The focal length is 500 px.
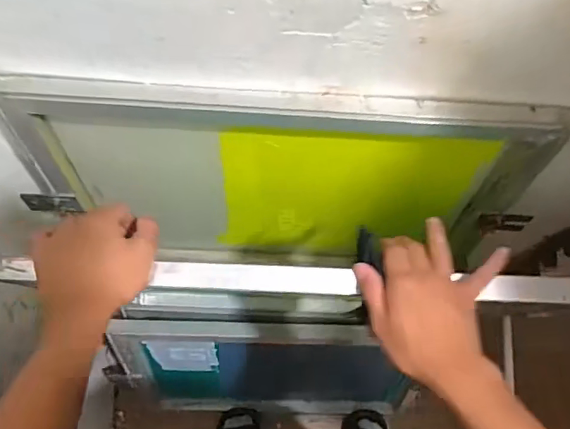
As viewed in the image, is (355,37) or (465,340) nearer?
(465,340)

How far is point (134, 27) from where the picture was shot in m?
0.489

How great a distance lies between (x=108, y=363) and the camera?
123.6 cm

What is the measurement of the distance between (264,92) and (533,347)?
129.4 cm

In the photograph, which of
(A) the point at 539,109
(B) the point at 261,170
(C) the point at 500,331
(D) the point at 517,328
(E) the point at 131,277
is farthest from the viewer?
(D) the point at 517,328

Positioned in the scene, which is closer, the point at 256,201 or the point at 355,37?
the point at 355,37

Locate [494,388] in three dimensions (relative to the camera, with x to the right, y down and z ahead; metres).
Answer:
(0.166, 0.138, 0.391)

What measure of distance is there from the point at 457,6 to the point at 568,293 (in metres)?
0.295

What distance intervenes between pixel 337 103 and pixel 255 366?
88.8cm

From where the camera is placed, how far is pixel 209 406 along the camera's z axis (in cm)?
127.4

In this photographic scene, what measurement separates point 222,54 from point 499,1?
0.876 ft

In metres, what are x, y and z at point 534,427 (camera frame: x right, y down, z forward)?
(0.185, 0.158, 0.366)

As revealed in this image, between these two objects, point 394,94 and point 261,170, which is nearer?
point 394,94

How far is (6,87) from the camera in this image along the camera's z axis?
0.560 m

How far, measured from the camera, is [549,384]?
1.437 meters

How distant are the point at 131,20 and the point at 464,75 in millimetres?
351

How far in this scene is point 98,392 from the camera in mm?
1150

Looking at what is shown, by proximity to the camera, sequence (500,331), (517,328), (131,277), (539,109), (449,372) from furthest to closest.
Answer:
1. (517,328)
2. (500,331)
3. (539,109)
4. (131,277)
5. (449,372)

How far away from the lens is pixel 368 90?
570 mm

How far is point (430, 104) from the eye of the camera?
22.33 inches

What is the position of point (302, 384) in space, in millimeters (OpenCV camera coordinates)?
(46, 448, 1300)

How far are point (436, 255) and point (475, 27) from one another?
0.222 m

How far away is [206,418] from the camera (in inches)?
51.32
